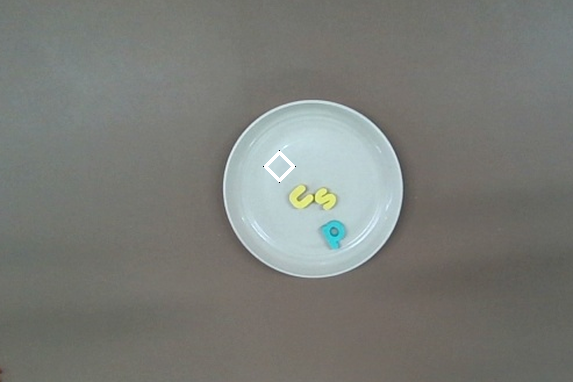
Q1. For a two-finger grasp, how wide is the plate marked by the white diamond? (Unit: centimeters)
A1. 20.1 cm

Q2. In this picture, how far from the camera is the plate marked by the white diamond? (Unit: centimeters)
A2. 51.0 cm

